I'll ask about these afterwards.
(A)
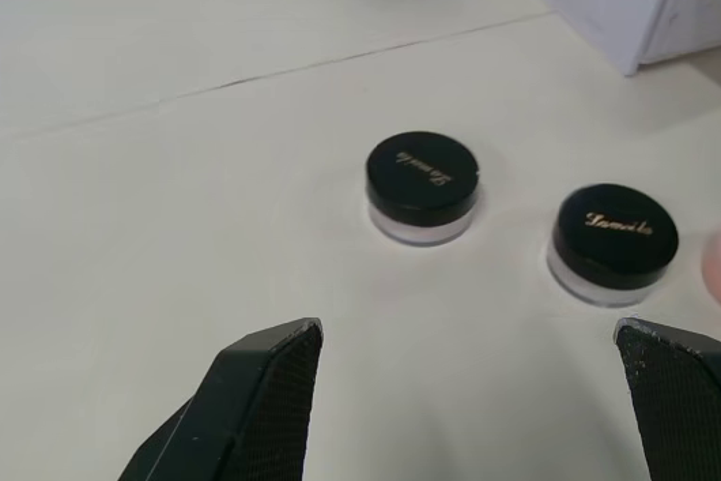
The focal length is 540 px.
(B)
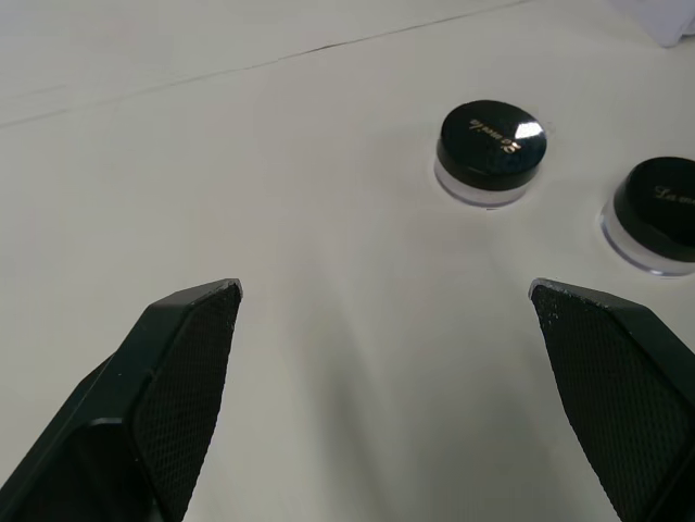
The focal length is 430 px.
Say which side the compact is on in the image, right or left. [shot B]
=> Right
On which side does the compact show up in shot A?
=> Right
